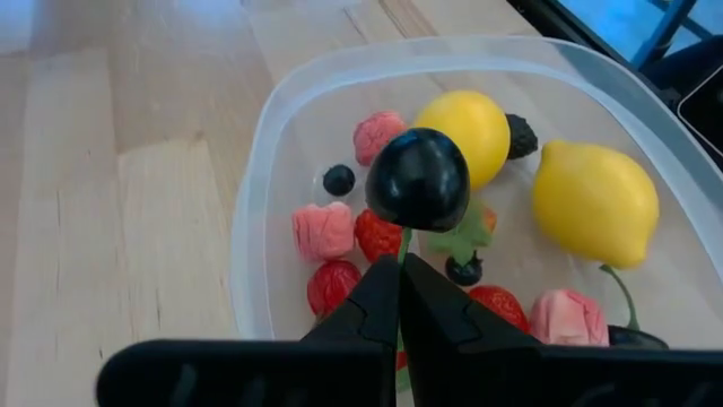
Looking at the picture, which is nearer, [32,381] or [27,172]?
[32,381]

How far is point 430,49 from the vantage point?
0.791 ft

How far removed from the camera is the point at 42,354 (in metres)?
0.152

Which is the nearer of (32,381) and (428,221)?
(428,221)

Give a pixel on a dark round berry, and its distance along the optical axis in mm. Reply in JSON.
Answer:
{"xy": [417, 179], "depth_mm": 96}

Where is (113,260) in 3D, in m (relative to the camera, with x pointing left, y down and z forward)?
(0.120, 0.026, 0.173)

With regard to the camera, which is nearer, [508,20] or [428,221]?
[428,221]

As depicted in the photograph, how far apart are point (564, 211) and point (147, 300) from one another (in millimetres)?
186

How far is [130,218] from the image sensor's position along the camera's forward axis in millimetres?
185

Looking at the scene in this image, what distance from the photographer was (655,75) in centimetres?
65.4

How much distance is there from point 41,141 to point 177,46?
10.4cm

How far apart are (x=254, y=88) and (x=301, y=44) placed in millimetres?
51

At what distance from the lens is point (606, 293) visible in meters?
0.167

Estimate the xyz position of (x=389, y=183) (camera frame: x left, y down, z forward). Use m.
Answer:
(-0.007, -0.006, 0.099)

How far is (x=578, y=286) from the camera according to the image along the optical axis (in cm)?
16.6

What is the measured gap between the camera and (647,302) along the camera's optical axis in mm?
168

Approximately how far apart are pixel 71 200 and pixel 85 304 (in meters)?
0.061

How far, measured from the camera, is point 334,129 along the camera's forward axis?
0.213 metres
